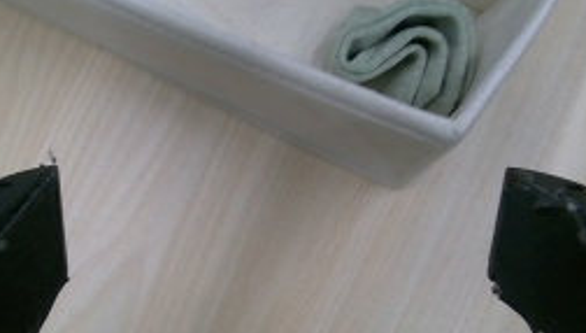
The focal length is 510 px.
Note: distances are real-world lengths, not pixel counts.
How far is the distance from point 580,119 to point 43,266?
269 millimetres

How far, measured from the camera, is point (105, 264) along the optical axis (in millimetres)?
261

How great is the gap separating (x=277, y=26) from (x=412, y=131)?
133mm

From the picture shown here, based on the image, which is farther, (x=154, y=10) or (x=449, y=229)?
(x=449, y=229)

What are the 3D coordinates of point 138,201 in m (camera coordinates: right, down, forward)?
(-0.084, 0.019, 0.267)

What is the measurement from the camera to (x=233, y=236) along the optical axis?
26.3 cm

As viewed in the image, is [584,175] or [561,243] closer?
[561,243]

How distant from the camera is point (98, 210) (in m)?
0.266

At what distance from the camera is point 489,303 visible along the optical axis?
0.256 meters

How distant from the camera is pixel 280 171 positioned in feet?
0.879

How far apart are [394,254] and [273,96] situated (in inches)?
4.31

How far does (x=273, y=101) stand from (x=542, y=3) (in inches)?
3.85

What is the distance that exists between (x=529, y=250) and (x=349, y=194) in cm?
17.7

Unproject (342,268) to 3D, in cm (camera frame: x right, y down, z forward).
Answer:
(2.4, 5.1, 25.9)

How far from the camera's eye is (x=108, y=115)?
0.905ft

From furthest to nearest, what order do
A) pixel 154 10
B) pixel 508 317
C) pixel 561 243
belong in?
pixel 508 317 → pixel 154 10 → pixel 561 243

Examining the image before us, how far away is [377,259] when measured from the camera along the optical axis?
0.259m

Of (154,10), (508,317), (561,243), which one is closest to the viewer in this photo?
(561,243)

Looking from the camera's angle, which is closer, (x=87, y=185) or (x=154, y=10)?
(x=154, y=10)

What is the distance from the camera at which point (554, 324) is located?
84 mm

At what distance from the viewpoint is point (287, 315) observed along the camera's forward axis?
10.06 inches

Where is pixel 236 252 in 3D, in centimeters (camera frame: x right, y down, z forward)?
(-3.0, 4.5, 26.1)

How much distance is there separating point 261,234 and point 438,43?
129mm
